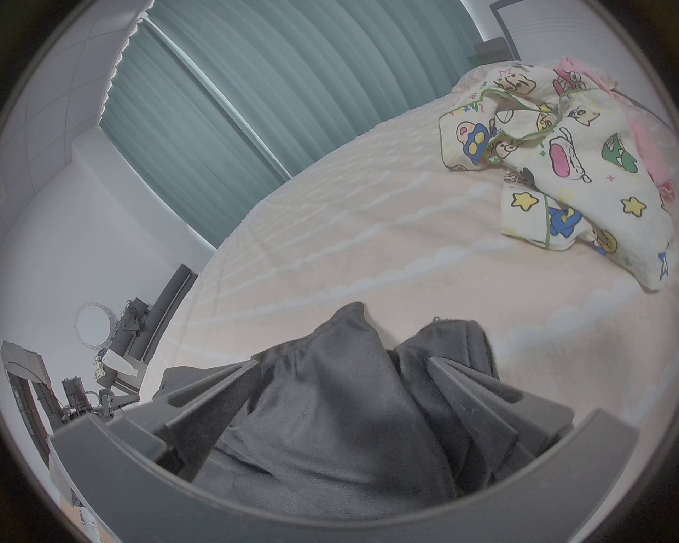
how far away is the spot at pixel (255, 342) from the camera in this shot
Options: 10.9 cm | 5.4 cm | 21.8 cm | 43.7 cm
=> 21.8 cm
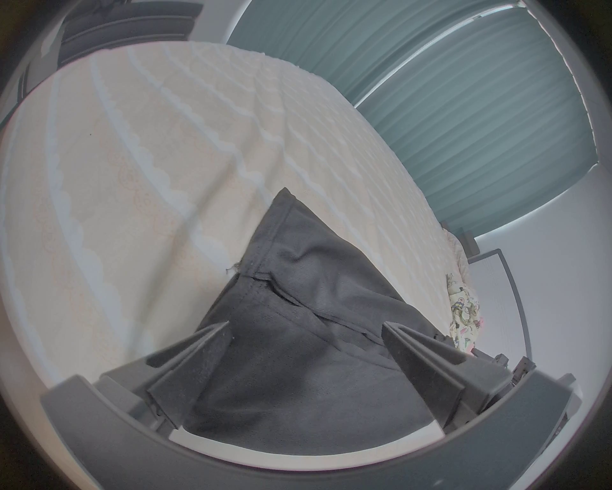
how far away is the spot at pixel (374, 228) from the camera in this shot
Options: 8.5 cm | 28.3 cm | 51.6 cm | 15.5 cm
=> 28.3 cm
